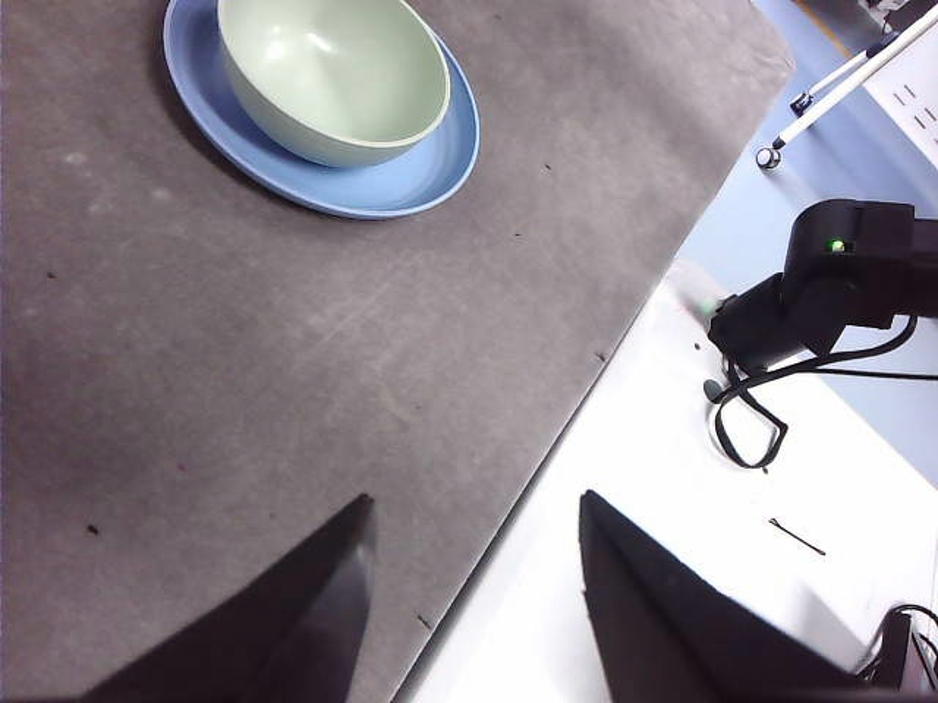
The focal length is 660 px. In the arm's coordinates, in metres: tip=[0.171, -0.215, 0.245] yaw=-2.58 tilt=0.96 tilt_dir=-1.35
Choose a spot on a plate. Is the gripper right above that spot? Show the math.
Plate: pixel (425, 164)
Where the gripper would land: (271, 647)
Error right in the picture ≈ 0.054 m
Error up in the picture ≈ 0.303 m
Picture right, in the arm's axes = (cos(yaw), sin(yaw)) = (cos(-2.58), sin(-2.58)) = (-0.846, -0.533)
Picture up, in the arm's axes = (-sin(yaw), cos(yaw)) = (0.533, -0.846)
Move = error right × picture right + error up × picture up = 0.054 × (-0.846, -0.533) + 0.303 × (0.533, -0.846) = (0.116, -0.285) m
Target = tip + move = (0.171, -0.215) + (0.116, -0.285) = (0.287, -0.500) m
Distance to move = √(0.116² + (-0.285)²) = 0.308 m
Lined up (within 0.02 m)? 0.308 ≥ 0.02, so no
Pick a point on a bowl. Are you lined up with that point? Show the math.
Bowl: pixel (331, 72)
Where the gripper would land: (271, 647)
Error right in the picture ≈ -0.017 m, ignoring height (the point only appears right of the landing spot because of the viewpoint)
Error up in the picture ≈ 0.357 m
Picture right, in the arm's axes = (cos(yaw), sin(yaw)) = (cos(-2.58), sin(-2.58)) = (-0.846, -0.533)
Picture up, in the arm's axes = (-sin(yaw), cos(yaw)) = (0.533, -0.846)
Move = error right × picture right + error up × picture up = -0.017 × (-0.846, -0.533) + 0.357 × (0.533, -0.846) = (0.205, -0.293) m
Target = tip + move = (0.171, -0.215) + (0.205, -0.293) = (0.376, -0.508) m
Distance to move = √(0.205² + (-0.293)²) = 0.358 m
Lined up (within 0.02 m)? 0.358 ≥ 0.02, so no
